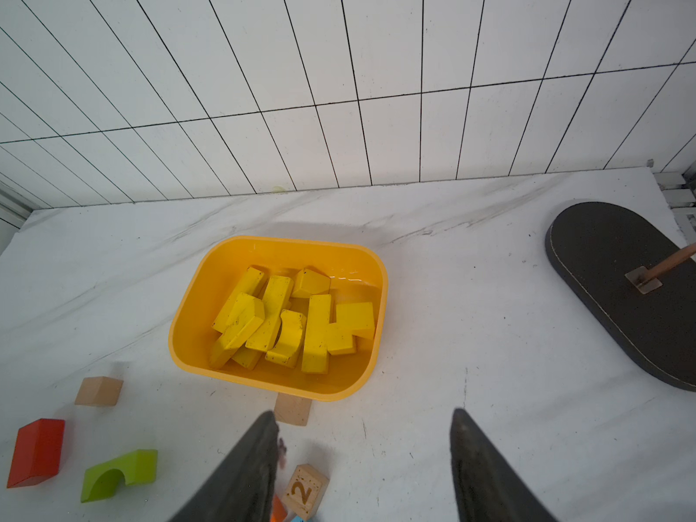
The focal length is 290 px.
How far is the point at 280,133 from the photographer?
0.430 metres

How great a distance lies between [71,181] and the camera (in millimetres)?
565

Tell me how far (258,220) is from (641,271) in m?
0.517

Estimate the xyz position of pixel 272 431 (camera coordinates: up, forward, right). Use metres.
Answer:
(-0.048, 0.089, -0.022)

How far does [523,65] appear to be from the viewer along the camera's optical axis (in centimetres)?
31.8

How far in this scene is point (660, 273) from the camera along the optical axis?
0.286 meters

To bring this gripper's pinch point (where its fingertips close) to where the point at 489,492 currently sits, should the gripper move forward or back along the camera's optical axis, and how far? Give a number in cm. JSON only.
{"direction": "back", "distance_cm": 3.1}

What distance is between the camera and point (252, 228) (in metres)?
0.486

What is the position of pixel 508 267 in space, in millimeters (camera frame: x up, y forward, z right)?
(-8, 369, 209)

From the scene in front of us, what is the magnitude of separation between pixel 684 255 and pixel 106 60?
66.1cm

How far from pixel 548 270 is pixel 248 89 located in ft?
1.438

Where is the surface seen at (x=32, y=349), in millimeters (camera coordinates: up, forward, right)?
(-125, 460, -473)

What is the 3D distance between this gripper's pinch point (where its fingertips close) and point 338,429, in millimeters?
259

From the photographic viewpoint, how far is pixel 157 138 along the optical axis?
18.09 inches

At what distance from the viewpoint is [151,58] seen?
1.193ft

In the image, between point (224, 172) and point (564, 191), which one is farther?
point (224, 172)

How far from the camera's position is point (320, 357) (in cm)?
34.8

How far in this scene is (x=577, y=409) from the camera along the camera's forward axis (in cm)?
28.5

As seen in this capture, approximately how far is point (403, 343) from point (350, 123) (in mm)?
283

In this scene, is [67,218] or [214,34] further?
[67,218]

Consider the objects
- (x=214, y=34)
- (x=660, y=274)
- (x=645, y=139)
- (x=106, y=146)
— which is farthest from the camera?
(x=106, y=146)

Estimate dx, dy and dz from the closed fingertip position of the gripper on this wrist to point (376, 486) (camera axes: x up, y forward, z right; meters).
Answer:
(-0.160, 0.197, 0.024)

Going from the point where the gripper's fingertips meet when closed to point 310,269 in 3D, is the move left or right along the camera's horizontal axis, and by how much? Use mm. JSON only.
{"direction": "left", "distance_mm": 55}

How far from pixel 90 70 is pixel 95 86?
22 millimetres

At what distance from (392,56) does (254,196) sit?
0.309 meters

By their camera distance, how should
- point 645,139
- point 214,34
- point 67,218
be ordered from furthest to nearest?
point 67,218
point 645,139
point 214,34

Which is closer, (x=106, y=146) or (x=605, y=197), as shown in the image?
(x=605, y=197)
